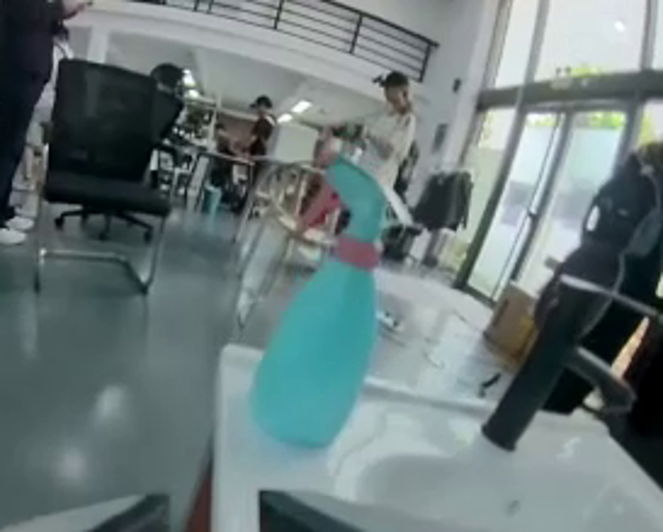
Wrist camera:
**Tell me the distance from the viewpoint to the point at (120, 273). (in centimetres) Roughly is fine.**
About 155 cm.

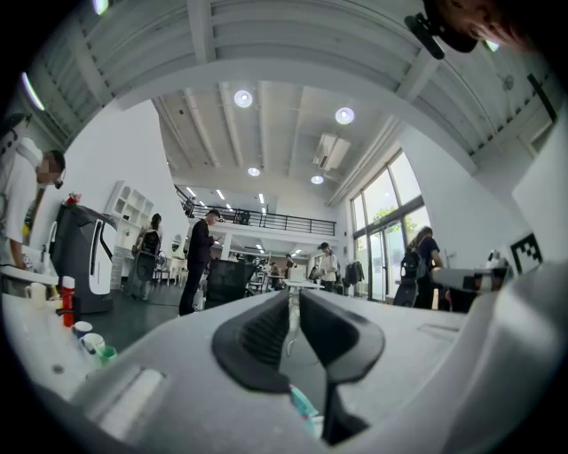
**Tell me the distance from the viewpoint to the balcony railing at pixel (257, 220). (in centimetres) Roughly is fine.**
About 622 cm.

